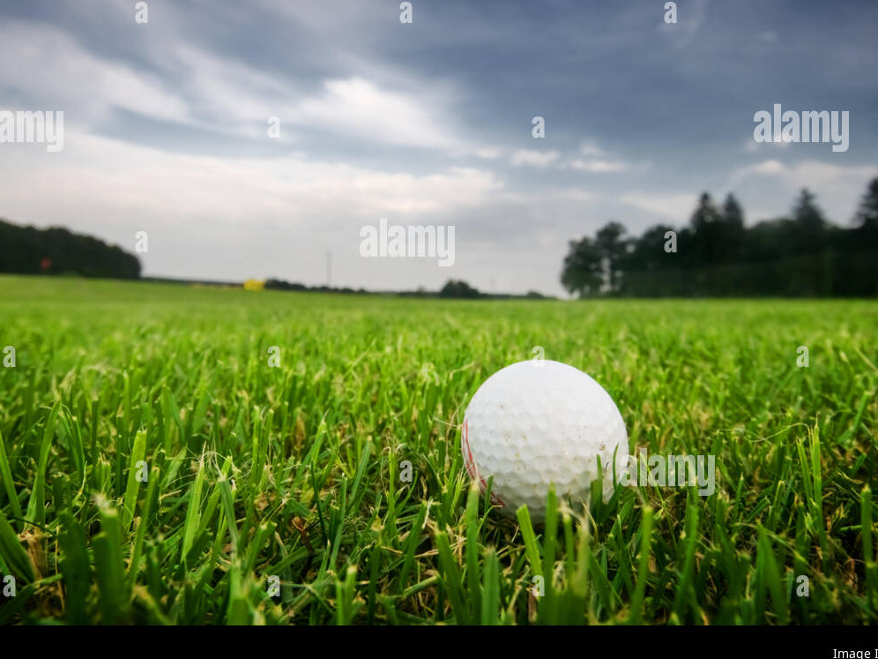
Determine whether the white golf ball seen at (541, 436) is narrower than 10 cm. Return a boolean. true
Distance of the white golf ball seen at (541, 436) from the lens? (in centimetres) 17.0 cm
